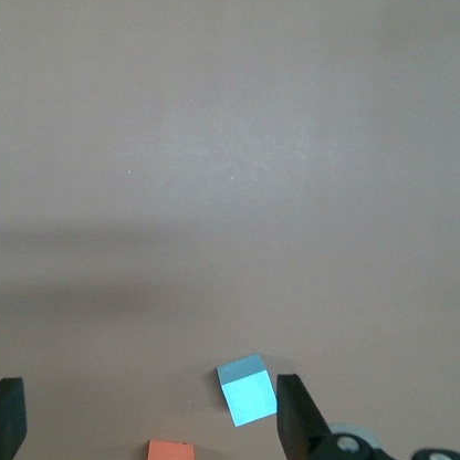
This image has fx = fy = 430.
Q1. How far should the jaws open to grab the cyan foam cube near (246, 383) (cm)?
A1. 5.9 cm.

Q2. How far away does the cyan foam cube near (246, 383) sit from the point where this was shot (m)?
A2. 0.538 m.

